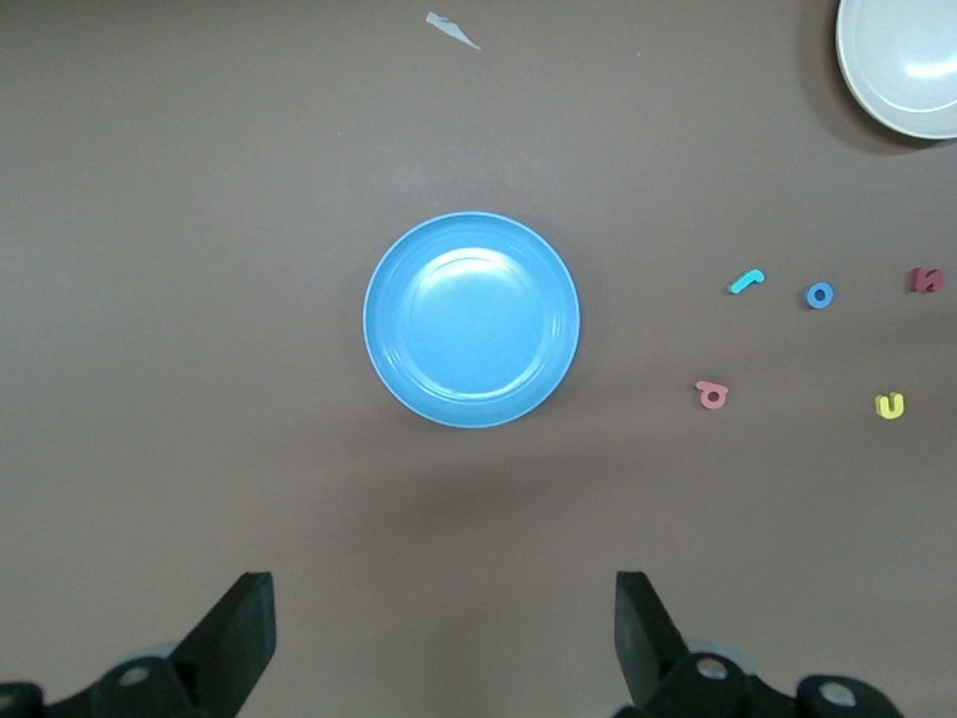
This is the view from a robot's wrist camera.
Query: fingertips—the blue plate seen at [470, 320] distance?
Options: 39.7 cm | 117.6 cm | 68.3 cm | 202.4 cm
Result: 39.7 cm
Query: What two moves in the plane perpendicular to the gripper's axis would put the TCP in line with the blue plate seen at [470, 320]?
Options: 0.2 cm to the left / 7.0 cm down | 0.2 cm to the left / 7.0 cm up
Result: 0.2 cm to the left / 7.0 cm up
